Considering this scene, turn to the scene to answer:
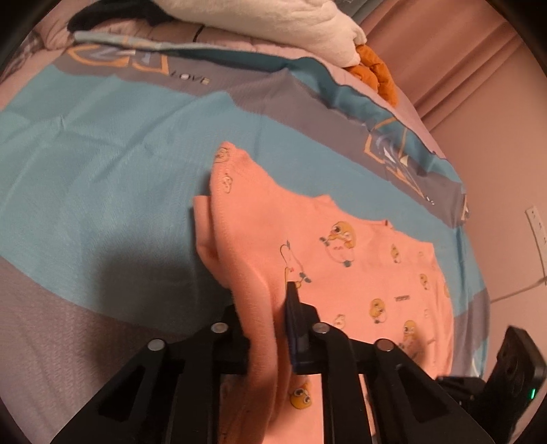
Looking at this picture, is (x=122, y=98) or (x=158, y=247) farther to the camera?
(x=122, y=98)

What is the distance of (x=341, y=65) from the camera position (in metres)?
0.381

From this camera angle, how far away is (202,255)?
0.394 ft

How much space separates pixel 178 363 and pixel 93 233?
10.5 centimetres

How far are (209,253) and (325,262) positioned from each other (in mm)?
93

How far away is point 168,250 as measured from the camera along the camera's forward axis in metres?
0.125

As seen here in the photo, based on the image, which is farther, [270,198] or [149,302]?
[270,198]

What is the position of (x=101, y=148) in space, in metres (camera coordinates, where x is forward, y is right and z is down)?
(0.124, -0.147, -0.073)

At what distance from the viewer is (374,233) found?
22.2 centimetres

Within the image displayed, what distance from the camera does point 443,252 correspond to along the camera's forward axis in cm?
34.7

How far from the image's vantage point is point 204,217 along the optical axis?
12.3 centimetres

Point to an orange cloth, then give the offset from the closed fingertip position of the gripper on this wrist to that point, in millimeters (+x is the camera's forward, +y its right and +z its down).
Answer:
(376, 75), offset (311, 313, -514)

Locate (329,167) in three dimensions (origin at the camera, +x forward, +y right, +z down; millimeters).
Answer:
(254, 74, -85)

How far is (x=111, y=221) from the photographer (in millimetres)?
112

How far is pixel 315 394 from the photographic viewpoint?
0.109m

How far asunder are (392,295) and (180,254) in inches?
8.11

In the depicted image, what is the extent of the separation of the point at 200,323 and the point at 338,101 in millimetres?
424
